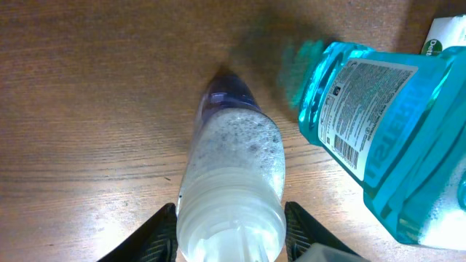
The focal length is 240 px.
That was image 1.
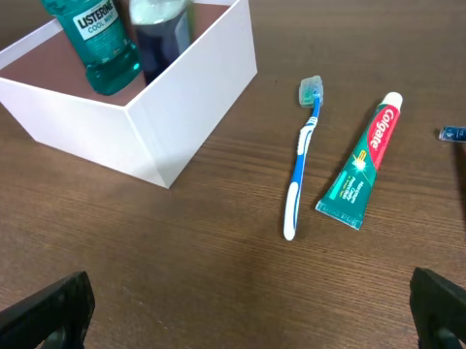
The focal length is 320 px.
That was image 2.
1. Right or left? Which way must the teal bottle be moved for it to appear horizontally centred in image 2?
Right.
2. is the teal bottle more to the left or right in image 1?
Right.
